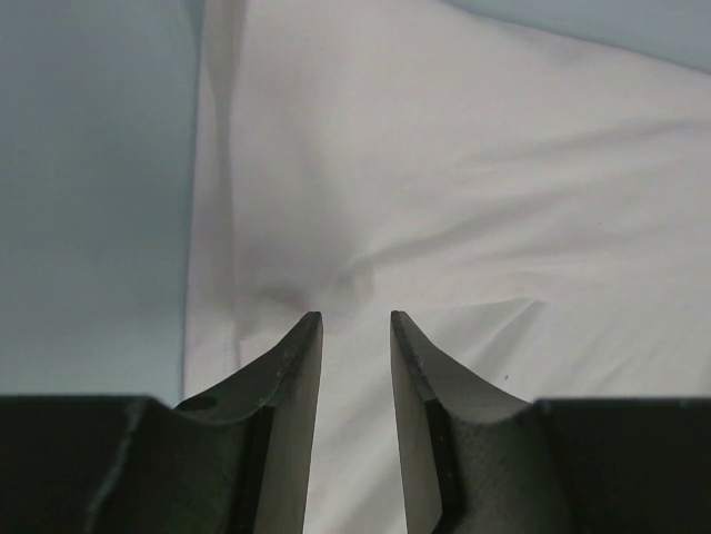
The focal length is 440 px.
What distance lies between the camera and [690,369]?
1.061 ft

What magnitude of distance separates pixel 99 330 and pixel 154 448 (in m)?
0.12

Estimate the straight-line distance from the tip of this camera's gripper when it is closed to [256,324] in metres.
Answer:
0.04

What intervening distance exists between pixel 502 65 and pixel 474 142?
0.03 meters

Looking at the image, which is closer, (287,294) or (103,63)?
(103,63)

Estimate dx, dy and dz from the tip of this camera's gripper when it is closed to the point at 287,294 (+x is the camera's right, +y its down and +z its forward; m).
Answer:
(-0.025, -0.011, 0.012)

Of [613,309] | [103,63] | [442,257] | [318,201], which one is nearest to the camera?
[103,63]

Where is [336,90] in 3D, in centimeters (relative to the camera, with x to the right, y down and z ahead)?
(-0.7, -6.1, 13.8)

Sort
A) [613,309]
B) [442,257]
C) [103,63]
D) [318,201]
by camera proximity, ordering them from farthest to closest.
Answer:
[613,309], [442,257], [318,201], [103,63]

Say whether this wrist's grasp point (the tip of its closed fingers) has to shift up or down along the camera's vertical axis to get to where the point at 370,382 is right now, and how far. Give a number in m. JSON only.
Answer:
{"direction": "down", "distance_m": 0.031}

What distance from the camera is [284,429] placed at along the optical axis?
73mm

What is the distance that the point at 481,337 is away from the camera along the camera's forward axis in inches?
8.65

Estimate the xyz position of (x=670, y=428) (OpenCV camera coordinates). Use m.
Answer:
(0.022, 0.011, 0.030)

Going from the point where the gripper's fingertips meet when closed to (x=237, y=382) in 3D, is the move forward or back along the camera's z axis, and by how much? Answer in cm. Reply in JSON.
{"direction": "back", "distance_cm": 6.5}

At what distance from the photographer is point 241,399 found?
7.4 cm

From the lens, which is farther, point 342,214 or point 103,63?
point 342,214

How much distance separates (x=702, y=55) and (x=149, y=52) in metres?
0.25

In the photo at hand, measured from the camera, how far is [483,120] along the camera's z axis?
0.16 m

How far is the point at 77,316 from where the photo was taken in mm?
132

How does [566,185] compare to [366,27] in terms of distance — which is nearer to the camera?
[366,27]

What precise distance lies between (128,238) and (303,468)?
3.50 inches

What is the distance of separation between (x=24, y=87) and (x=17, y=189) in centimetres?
2.7

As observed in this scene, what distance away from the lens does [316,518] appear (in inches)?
8.40

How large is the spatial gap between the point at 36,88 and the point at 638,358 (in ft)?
1.13

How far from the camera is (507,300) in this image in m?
0.22

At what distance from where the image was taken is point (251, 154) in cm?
13.4

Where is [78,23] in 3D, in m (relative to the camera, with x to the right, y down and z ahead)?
(-0.075, -0.068, 0.112)
